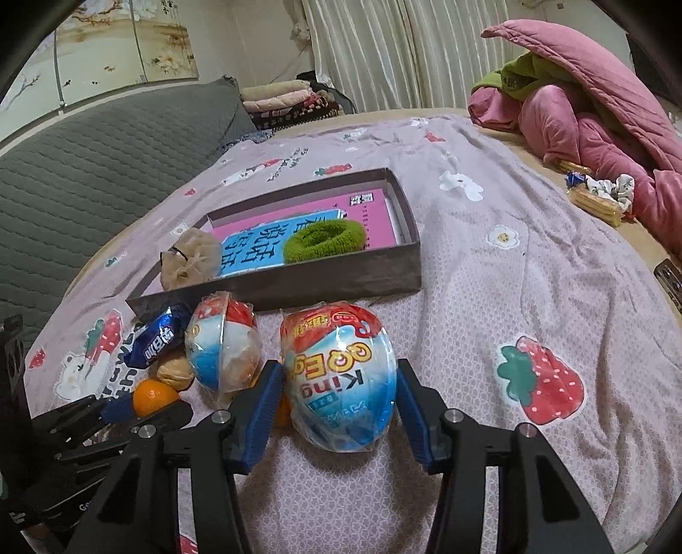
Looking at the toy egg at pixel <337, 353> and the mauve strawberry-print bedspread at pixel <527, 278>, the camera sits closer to the toy egg.
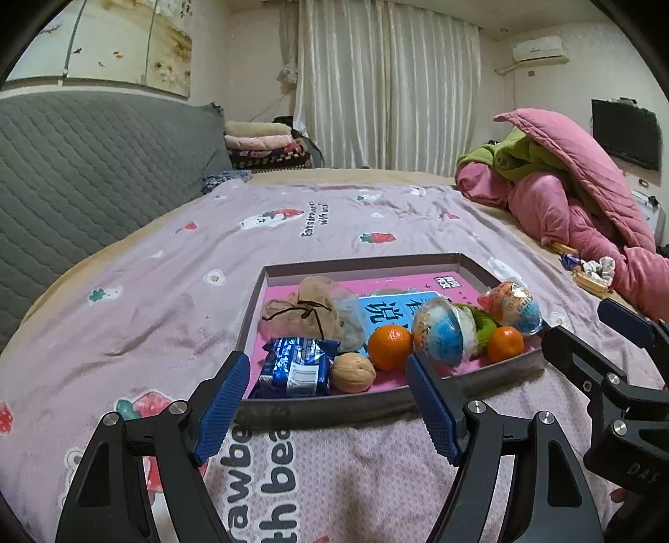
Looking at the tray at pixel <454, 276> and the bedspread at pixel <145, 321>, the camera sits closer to the bedspread.
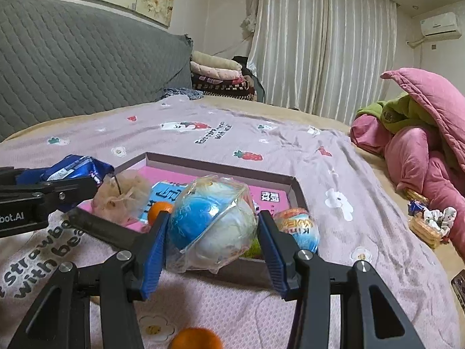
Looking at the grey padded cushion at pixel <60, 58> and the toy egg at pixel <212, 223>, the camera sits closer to the toy egg.
